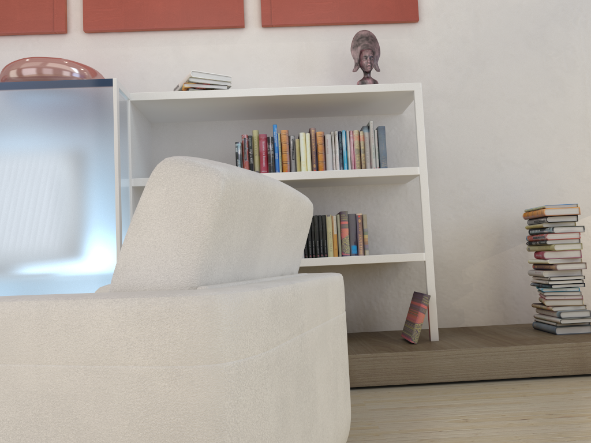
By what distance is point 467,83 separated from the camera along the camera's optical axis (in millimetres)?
3279

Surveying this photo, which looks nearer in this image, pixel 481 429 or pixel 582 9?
pixel 481 429

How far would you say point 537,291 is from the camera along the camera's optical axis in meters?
3.19

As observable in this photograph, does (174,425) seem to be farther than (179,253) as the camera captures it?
No

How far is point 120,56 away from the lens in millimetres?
3223

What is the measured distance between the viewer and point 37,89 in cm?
251

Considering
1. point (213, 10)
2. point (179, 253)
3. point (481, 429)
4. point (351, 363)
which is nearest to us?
point (179, 253)

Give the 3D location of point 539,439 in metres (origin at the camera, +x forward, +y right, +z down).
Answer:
(1.68, 0.80, 0.71)

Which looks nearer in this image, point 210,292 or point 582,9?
point 210,292

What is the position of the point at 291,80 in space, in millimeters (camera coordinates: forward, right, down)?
(3244, -24, -894)

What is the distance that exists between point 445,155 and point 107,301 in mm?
2756

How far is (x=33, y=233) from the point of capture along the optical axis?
8.05 ft

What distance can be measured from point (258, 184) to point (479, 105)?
102 inches

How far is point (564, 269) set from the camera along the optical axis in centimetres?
273

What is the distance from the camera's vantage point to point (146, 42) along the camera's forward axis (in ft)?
10.6

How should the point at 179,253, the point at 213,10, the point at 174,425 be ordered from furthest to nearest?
the point at 213,10, the point at 179,253, the point at 174,425

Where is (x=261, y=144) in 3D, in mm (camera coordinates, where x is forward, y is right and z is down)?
(2808, -188, -423)

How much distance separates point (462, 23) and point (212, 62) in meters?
1.63

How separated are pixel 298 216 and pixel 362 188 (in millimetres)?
1860

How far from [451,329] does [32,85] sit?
2648mm

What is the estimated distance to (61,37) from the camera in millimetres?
3221

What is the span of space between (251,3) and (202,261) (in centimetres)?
274

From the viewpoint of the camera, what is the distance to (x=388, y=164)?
10.6 ft
